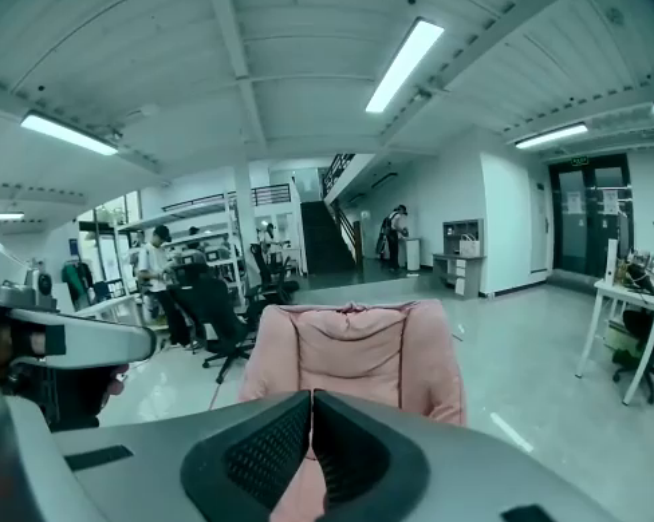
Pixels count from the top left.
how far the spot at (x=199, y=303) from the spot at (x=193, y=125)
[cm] 233 cm
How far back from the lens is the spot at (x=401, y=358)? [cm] 59 cm
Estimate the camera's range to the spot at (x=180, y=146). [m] 2.39 m
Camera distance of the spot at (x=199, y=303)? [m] 1.29 m
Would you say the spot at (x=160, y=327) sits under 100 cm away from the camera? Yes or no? no
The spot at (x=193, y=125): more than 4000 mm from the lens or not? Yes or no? no
